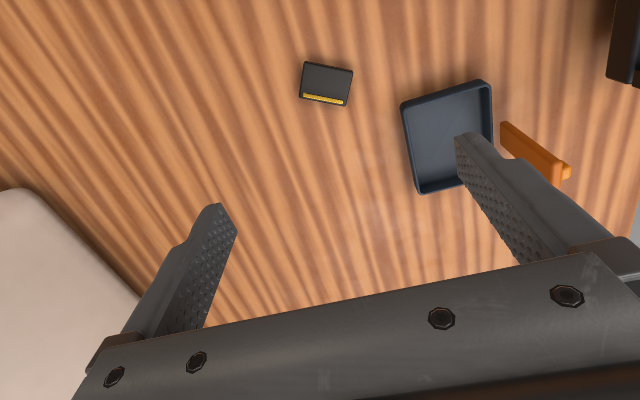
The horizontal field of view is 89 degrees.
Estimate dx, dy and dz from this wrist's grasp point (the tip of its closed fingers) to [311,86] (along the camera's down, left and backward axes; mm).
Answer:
(-104, 15, -157)

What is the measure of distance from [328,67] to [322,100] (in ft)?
0.100

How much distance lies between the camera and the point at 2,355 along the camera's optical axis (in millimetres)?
308

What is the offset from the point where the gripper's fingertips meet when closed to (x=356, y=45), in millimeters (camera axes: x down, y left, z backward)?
(-138, -27, -146)

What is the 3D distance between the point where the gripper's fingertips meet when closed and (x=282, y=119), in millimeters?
207

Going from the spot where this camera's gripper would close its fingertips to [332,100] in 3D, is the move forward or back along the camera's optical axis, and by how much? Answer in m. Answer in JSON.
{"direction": "forward", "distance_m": 0.161}

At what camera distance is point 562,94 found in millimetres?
322

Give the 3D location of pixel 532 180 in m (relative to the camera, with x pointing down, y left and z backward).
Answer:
(-0.006, -0.065, -0.100)

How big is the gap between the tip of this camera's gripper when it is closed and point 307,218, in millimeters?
259

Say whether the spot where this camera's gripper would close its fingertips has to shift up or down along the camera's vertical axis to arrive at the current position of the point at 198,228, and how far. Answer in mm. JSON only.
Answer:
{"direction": "down", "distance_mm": 18}

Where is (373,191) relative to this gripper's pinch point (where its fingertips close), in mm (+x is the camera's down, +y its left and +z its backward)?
(-5, -57, -233)

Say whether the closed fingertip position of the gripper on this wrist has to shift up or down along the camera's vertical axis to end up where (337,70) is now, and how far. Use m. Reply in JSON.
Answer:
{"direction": "up", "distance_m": 0.116}

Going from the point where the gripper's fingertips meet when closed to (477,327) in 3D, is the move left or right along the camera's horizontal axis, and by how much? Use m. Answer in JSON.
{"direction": "right", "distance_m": 0.020}

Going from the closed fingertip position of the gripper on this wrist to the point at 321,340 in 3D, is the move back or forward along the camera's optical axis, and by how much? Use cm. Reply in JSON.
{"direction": "back", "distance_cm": 9.2}

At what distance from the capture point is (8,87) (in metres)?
0.326

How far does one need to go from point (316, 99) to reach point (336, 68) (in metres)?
0.034

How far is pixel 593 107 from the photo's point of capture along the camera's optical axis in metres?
0.328

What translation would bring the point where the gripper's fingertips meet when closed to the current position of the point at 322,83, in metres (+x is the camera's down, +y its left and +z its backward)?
(-0.106, 0.005, -0.155)

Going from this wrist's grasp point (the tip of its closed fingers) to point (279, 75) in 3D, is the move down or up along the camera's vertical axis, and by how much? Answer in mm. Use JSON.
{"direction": "up", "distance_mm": 116}

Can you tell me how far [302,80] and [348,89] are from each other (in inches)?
1.77
